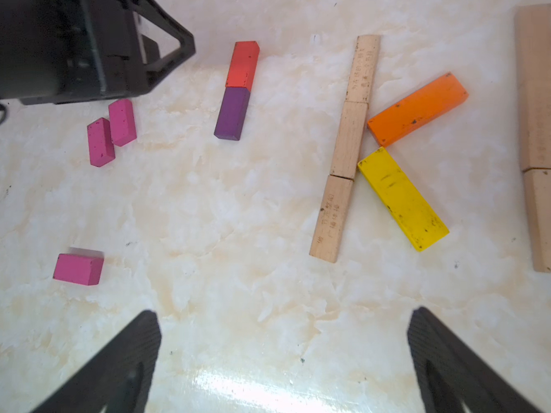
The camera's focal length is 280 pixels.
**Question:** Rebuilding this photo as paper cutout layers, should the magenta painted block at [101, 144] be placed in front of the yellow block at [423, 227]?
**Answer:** no

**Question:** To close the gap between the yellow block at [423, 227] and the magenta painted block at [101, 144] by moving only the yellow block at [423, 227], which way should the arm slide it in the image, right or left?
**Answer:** left

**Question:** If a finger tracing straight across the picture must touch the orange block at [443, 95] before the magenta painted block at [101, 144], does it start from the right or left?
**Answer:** right

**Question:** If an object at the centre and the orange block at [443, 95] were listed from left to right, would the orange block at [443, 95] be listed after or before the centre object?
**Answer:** after

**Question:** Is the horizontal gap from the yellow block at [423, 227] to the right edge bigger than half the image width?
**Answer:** no

